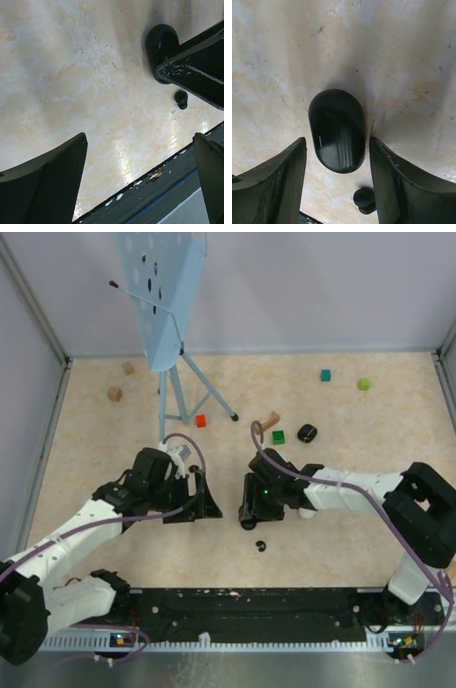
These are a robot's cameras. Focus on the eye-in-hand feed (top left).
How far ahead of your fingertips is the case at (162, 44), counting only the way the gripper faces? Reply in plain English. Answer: The approach-axis offset between the TCP and the case at (162, 44) is 102 mm.
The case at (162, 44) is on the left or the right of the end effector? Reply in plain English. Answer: In this image, the case at (162, 44) sits on the gripper's right.
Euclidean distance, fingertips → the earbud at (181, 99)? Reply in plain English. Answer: Measured from the fingertips, the earbud at (181, 99) is 141 mm away.
